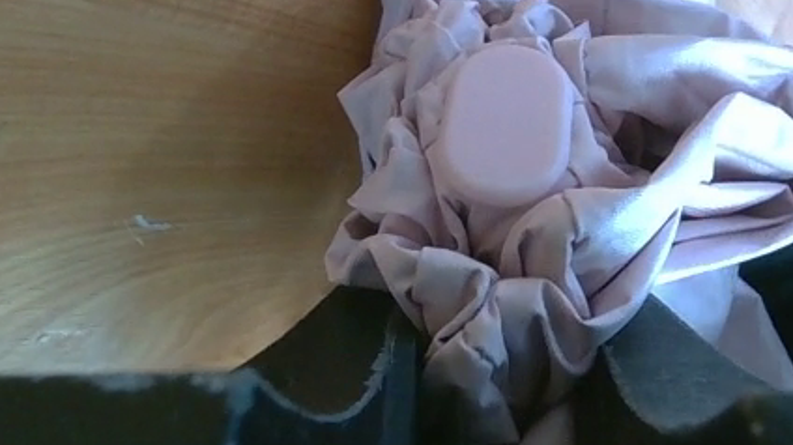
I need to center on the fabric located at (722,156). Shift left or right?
right
